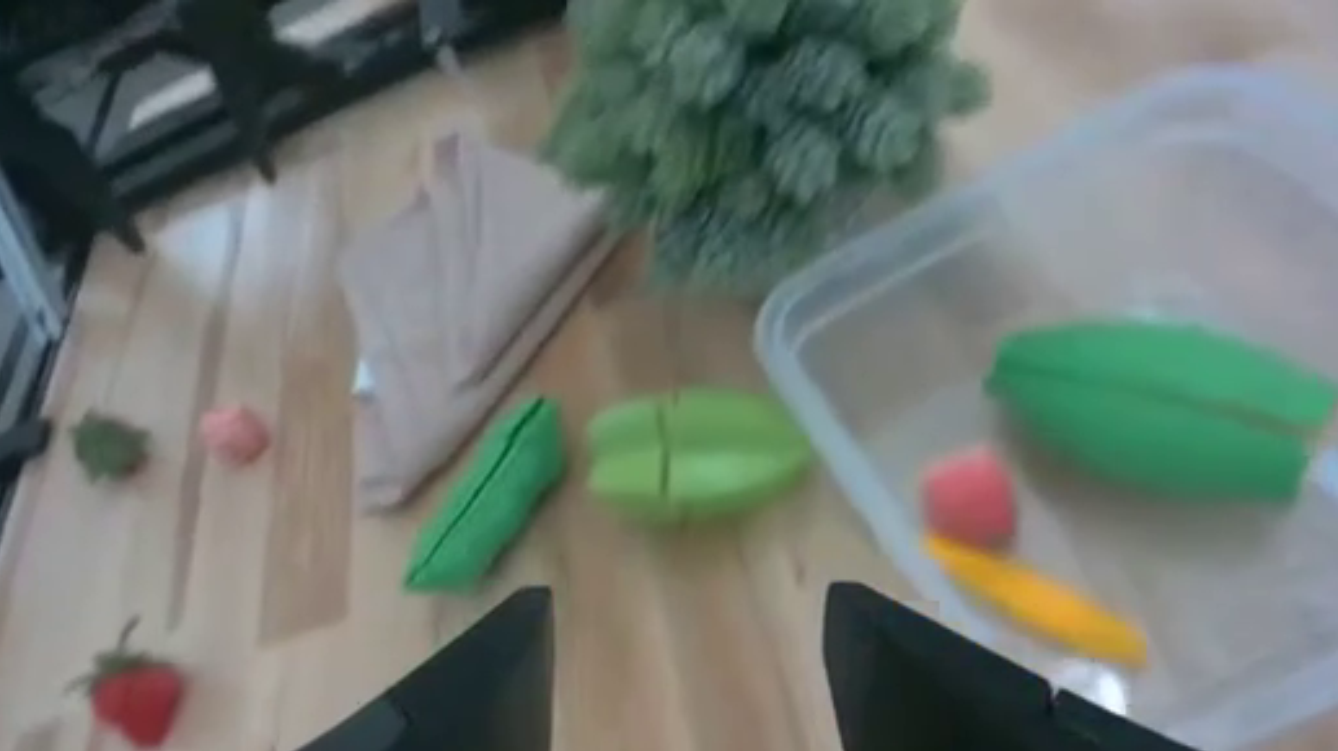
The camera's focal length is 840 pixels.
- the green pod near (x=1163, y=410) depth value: 0.227 m
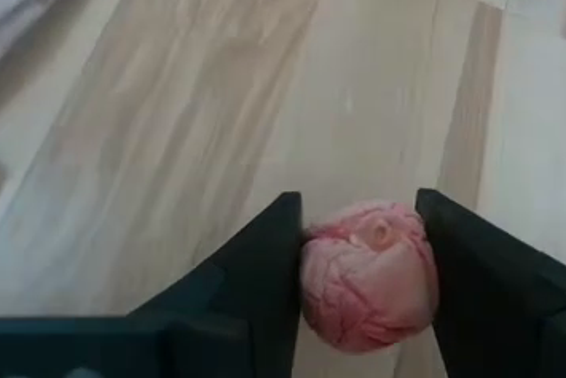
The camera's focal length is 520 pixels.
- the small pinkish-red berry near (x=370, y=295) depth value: 0.084 m
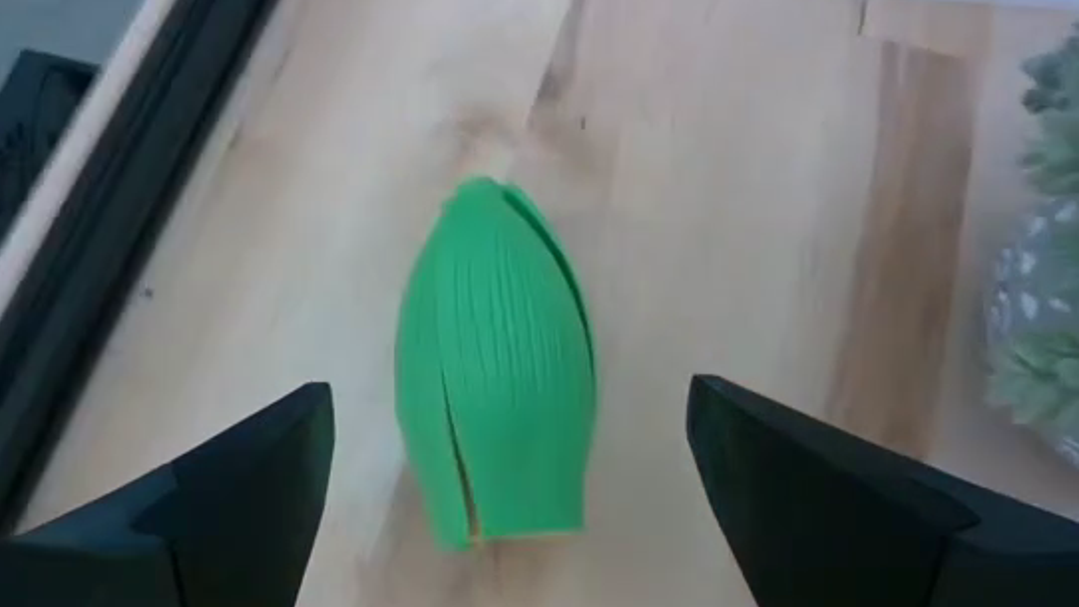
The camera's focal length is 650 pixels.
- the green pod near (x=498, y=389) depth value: 0.140 m
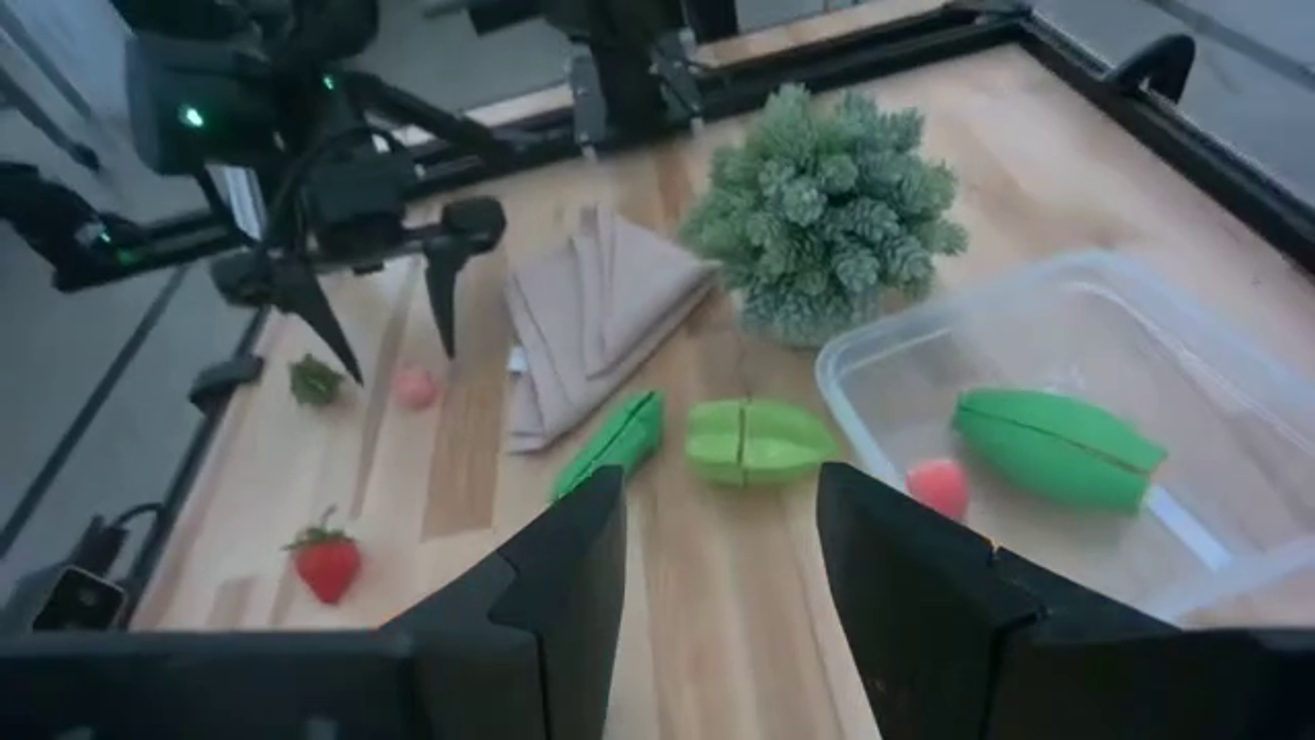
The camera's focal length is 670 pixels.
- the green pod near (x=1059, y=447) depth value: 0.296 m
